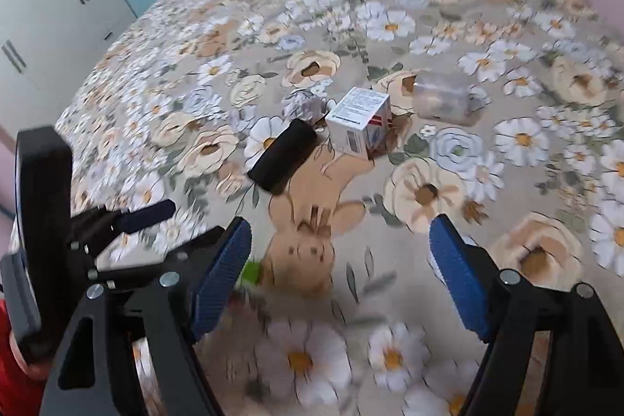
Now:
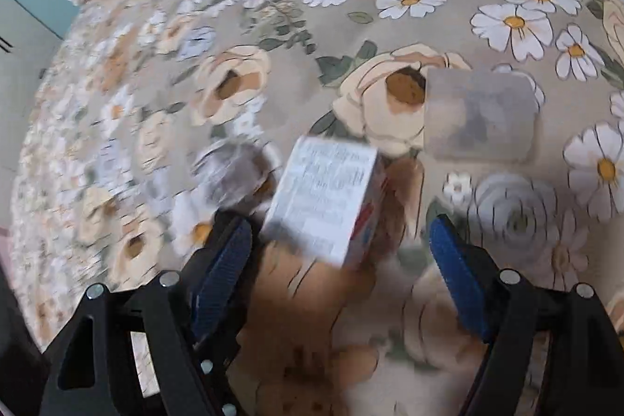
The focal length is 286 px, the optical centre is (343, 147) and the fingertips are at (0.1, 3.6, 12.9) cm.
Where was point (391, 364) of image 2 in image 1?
[372, 216]
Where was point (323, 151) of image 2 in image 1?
[364, 92]
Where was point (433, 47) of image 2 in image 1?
[432, 69]
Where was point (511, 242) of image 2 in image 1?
[453, 159]
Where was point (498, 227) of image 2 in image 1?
[446, 151]
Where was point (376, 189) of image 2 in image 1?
[384, 115]
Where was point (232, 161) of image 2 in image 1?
[310, 97]
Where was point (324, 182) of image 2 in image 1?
[362, 103]
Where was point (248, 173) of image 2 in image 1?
[318, 106]
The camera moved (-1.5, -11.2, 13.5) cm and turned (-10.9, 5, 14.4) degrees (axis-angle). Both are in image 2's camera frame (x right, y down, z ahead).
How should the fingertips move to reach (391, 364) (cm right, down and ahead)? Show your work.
Same point in image 1: (372, 216)
Lens distortion: too large to triangulate
Depth ≈ 12.4 cm
Right of the camera ≈ 2.7 cm
Down from the camera ≈ 12.2 cm
Offset = (right, down, depth) - fingertips = (2.7, 12.2, 12.4) - (0.1, 3.6, 12.9) = (2.6, 8.6, -0.5) cm
Between the fingers? no
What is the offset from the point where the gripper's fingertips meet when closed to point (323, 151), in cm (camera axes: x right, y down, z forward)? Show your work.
Same point in image 1: (364, 92)
Lens distortion: small
Corrected for the turn = (364, 92) rotated by (10.9, -5, -14.4) degrees = (317, 33)
Parallax in y = 33 - 151 = -118 px
Pixels from centre = 33 - 147 = -114 px
Depth = (focal length * move down - pixels from centre * move ahead) / parallax = (286 * (-11.2) - (-114) * 13.5) / (-118) = (-3203.2 - (-1539)) / (-118) = -1664.2 / (-118) = 14.1 cm
Right of the camera = (x - centre x) * depth / focal length = (323 - 343) * 14.1 / 286 = -1.0 cm
Down from the camera = (y - centre y) * depth / focal length = (151 - 147) * 14.1 / 286 = 0.2 cm
Offset = (right, down, depth) - fingertips = (-1.0, 0.2, 14.1) - (0.1, 3.6, 12.9) = (-1.1, -3.4, 1.2) cm
Between the fingers? no
